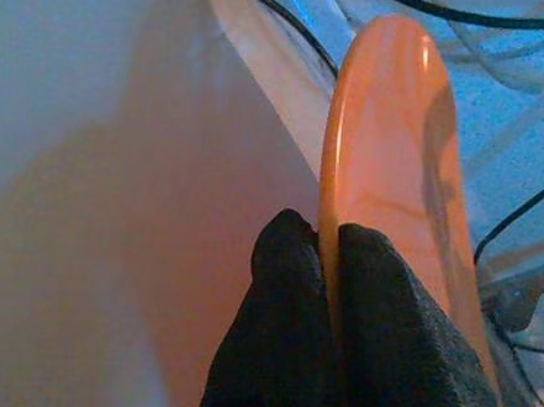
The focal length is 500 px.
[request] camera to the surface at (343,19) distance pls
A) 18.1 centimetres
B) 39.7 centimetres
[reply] B)
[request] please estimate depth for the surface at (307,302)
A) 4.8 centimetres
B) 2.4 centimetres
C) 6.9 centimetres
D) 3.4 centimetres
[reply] C)
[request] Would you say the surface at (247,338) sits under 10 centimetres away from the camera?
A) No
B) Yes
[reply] B)
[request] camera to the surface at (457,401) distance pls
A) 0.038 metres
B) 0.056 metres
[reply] B)
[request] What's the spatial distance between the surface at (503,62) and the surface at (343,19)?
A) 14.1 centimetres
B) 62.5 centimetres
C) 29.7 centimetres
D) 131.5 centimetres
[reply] A)
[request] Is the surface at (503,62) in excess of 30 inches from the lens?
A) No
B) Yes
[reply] A)
